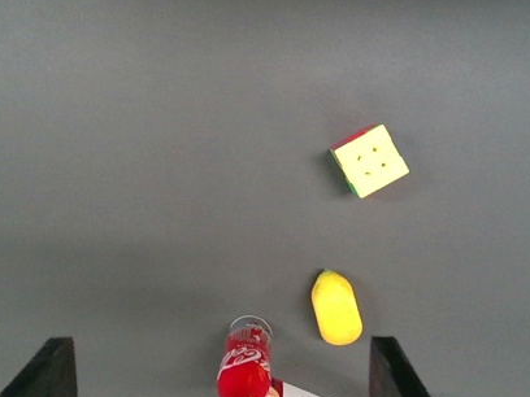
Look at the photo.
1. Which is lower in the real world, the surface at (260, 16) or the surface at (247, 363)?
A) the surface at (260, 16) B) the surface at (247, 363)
A) the surface at (260, 16)
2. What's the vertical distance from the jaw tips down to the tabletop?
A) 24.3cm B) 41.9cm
B) 41.9cm
